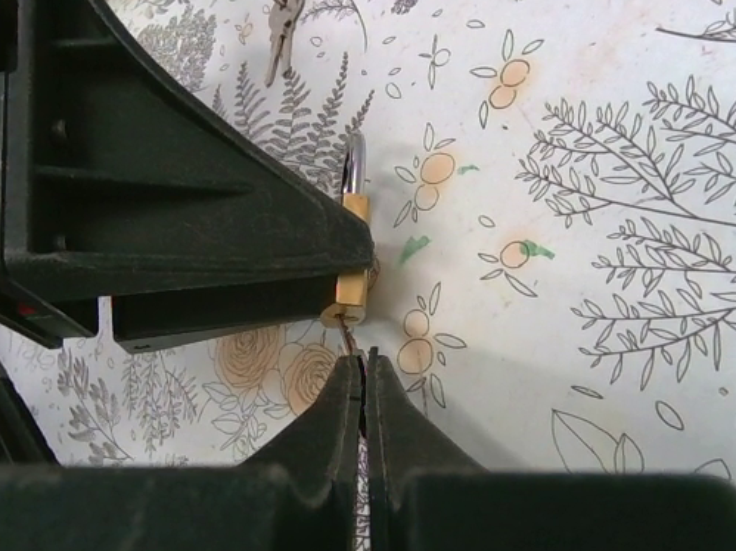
point (466, 385) range from camera: 16 centimetres
point (549, 105) range from camera: 17 centimetres
point (449, 279) distance from viewpoint: 17 centimetres
point (446, 427) distance from lens: 16 centimetres
depth to point (695, 83): 14 centimetres
range to point (415, 369): 17 centimetres
